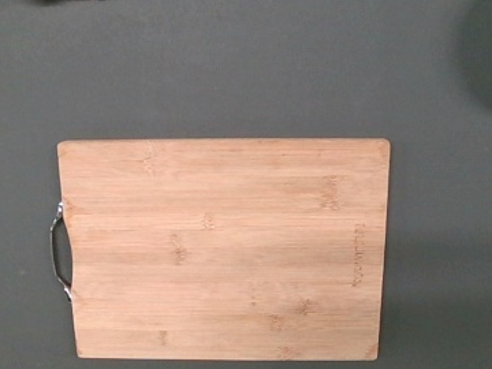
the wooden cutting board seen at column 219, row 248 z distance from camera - 55 centimetres
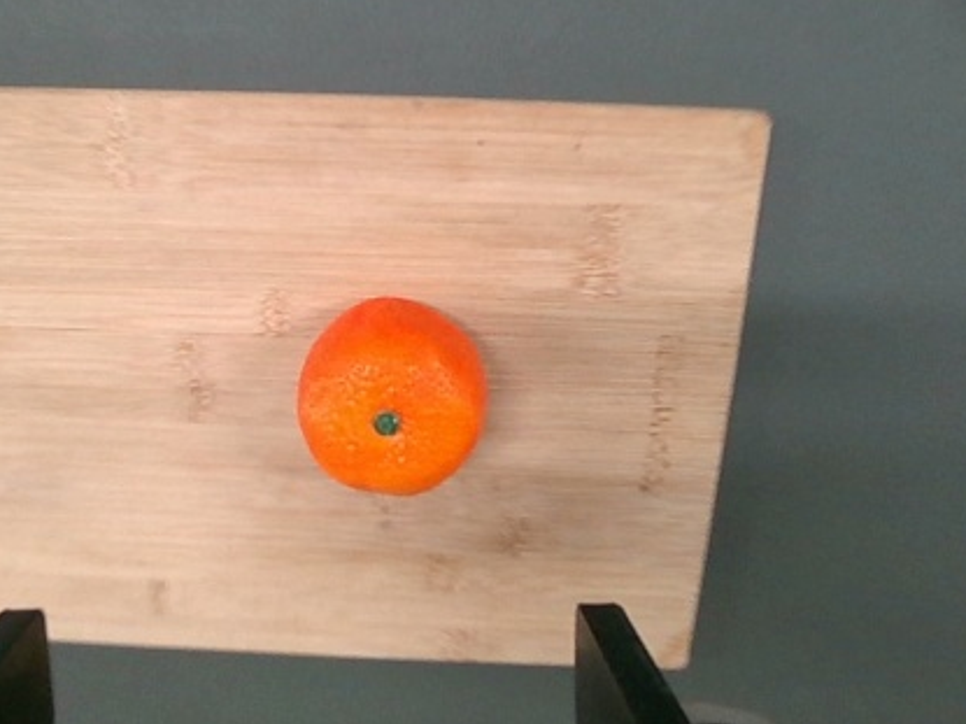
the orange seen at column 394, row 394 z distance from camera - 30 centimetres
